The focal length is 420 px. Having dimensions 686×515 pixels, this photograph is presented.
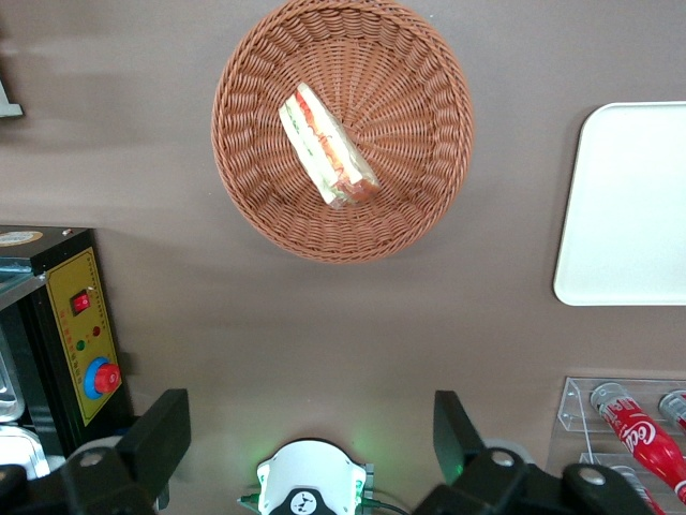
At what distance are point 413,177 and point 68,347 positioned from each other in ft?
1.617

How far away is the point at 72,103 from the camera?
51.6 centimetres

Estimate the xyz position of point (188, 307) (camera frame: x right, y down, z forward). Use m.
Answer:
(-0.235, 0.066, 0.618)

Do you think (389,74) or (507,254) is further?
(507,254)

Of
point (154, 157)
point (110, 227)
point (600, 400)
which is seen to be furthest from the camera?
point (600, 400)

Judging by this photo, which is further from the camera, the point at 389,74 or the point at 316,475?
the point at 316,475

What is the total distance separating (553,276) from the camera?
575 millimetres

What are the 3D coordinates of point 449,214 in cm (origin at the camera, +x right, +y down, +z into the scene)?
(13.7, -6.5, 54.9)

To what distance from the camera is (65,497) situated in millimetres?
92

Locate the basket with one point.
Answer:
[247,204]

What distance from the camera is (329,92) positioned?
0.487 m

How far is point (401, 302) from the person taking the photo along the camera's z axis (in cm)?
60.1

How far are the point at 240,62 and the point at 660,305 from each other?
63.8 centimetres

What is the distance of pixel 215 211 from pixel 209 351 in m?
0.226

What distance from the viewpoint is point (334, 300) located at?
60.4 cm

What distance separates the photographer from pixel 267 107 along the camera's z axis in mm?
498

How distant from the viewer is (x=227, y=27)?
478mm

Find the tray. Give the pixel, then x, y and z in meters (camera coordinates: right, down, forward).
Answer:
(627,215), at (0.367, -0.063, 0.539)

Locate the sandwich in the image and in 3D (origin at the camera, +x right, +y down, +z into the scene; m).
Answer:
(327, 150), at (-0.019, -0.115, 0.427)

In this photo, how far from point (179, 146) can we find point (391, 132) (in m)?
0.270
